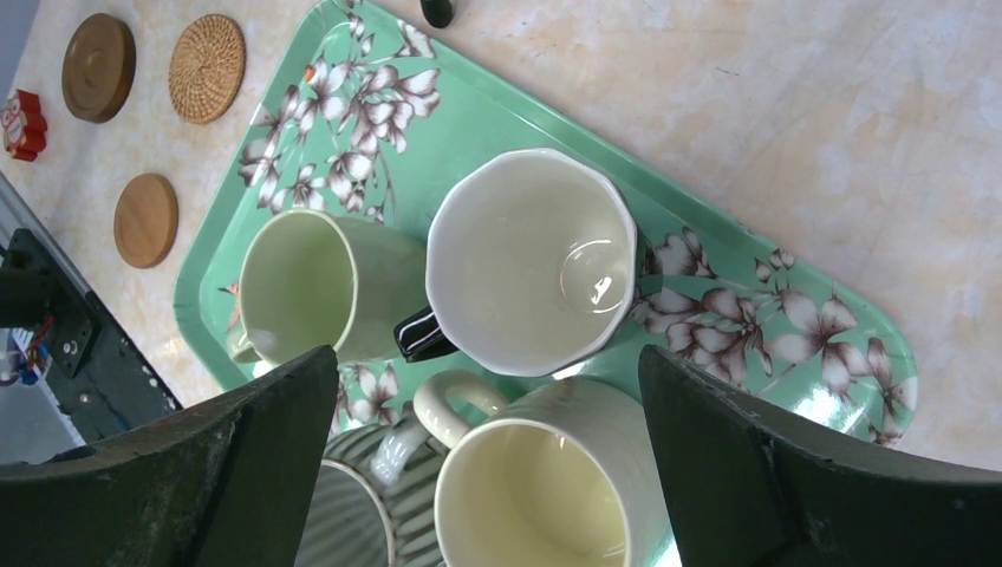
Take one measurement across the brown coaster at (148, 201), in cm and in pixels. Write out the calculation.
Real size ≈ 8.9 cm
Opposite edges: (145, 174), (145, 267)
Apparent size = 267 − 174 = 93 px
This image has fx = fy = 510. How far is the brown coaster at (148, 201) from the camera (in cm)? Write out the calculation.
Distance from the camera = focal length × real size / apparent size = 510 × 8.9 / 93 = 48.8 cm
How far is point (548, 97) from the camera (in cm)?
31.2
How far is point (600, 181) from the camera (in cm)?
17.6
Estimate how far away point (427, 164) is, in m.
0.343
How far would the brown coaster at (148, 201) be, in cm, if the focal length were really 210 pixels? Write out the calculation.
Distance from the camera = focal length × real size / apparent size = 210 × 8.9 / 93 = 20.1 cm
